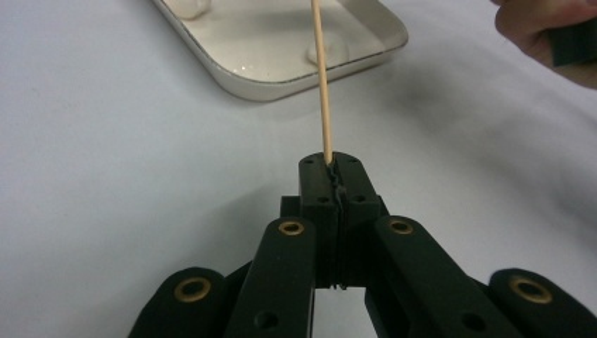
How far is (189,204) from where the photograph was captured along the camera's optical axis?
12.4 cm

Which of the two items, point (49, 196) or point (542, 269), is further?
point (542, 269)

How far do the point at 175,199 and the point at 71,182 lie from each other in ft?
0.13

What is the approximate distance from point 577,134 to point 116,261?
1.042ft

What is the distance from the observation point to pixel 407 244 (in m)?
0.07

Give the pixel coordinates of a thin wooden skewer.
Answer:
(323, 78)

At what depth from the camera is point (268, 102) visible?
16.6 cm

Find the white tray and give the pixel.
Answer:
[282,80]

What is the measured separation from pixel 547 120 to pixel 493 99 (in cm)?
4.8

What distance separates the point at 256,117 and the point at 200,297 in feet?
0.38

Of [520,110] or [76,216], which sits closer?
[76,216]

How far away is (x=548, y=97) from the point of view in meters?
0.26

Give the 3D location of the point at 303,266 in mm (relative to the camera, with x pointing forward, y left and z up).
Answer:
(60, -1, -19)

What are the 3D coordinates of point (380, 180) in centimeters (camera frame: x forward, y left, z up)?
(15.8, -4.3, -0.6)

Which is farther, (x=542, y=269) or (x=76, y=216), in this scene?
(x=542, y=269)

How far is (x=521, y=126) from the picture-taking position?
223 millimetres

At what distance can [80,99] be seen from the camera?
0.14 metres

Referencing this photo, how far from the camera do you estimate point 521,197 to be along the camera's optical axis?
0.593 feet

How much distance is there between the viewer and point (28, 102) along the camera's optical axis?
13.0 centimetres
